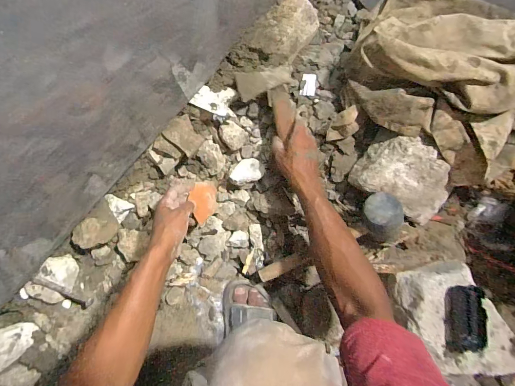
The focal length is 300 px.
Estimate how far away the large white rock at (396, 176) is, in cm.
57.9
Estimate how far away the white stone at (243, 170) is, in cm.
60.4
